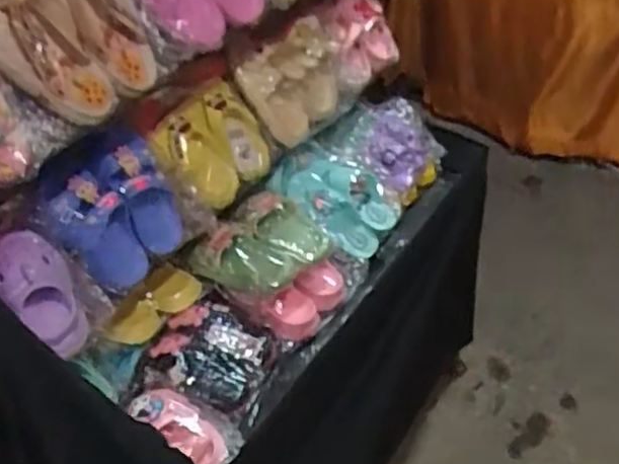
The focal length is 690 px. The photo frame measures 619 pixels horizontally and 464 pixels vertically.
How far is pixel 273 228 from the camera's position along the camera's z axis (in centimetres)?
106.2

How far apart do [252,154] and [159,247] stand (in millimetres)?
223

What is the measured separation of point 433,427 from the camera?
1743 millimetres

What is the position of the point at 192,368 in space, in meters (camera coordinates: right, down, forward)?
(-0.160, 0.187, 0.950)

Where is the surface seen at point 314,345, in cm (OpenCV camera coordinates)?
(0.8, 17.1, 103.4)

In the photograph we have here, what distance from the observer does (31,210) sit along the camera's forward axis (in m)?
0.842

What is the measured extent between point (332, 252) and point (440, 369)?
84.9 centimetres

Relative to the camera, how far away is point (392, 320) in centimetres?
181.7

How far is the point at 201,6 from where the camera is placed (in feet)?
3.018

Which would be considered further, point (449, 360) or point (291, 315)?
point (449, 360)

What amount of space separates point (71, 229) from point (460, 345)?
1.194 metres

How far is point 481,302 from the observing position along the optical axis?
6.903ft

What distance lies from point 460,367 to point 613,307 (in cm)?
59.6

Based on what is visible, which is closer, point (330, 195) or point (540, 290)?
point (330, 195)

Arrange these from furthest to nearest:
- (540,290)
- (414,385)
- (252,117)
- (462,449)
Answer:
(540,290) > (414,385) > (462,449) > (252,117)

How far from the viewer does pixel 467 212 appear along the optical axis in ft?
4.877

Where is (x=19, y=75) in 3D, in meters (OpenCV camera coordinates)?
(-0.300, -0.162, 0.721)

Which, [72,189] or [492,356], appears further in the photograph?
[492,356]

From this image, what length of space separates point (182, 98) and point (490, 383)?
3.944 feet

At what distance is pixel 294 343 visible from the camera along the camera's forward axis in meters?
1.026

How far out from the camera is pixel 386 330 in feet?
6.041

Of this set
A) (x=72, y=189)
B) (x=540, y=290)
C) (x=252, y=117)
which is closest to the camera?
(x=72, y=189)

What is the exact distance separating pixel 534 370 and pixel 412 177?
3.044 feet
